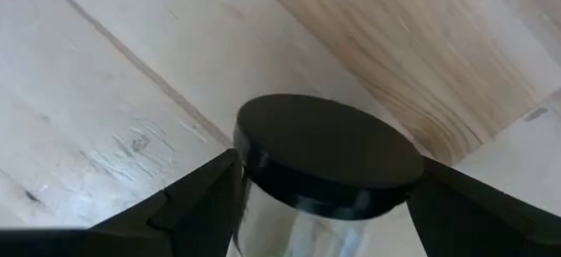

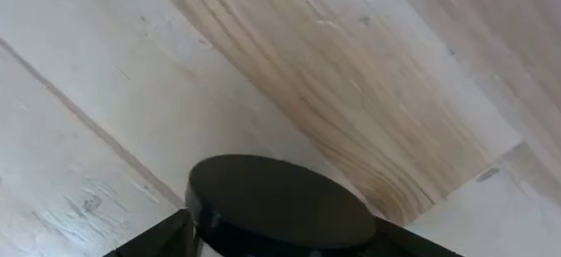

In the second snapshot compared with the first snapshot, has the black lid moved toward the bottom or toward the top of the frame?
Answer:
toward the bottom
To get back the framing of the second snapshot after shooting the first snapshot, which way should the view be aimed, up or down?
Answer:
up
